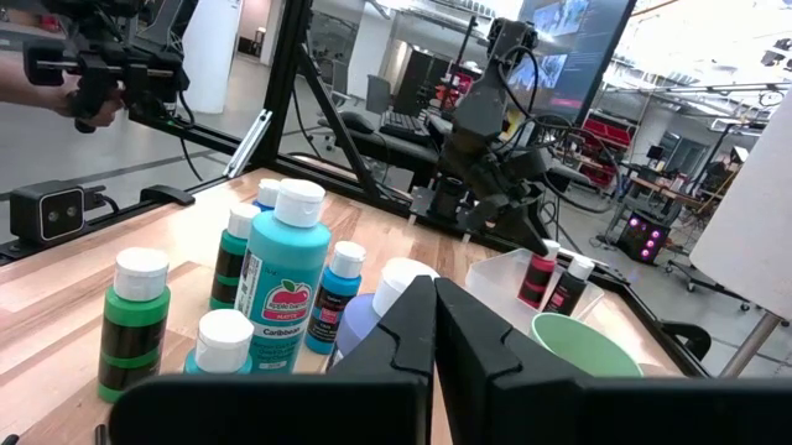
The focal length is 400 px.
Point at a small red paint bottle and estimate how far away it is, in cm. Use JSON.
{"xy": [542, 263], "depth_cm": 54.2}
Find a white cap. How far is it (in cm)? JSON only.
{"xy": [141, 263], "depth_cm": 23.3}
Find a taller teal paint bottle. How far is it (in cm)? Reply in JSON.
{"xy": [290, 236], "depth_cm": 23.7}
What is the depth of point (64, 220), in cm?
37.2
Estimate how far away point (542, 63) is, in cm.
113.2
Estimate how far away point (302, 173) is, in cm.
77.6
